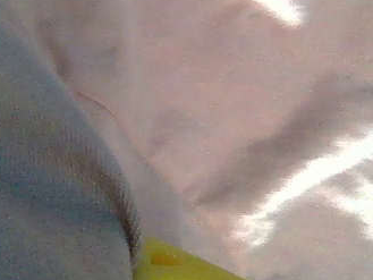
nearer the camera, the pink t-shirt at (17, 203) or pixel (297, 128) ... pink t-shirt at (17, 203)
nearer of pixel (207, 40) and pixel (44, 152) ... pixel (44, 152)
pixel (111, 34) z distance from camera (meters) ... 0.138
depth of pixel (335, 108) (meters) ... 0.202
depth at pixel (244, 117) (meters) ... 0.178
point-to-point distance the pink t-shirt at (17, 203)–pixel (207, 40) (meters) ... 0.100
